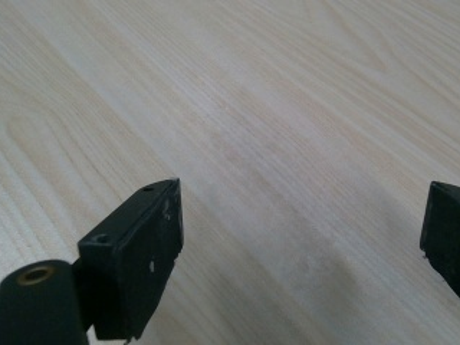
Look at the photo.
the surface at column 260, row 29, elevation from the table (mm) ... 0
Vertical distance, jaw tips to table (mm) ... 23
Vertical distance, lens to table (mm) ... 125
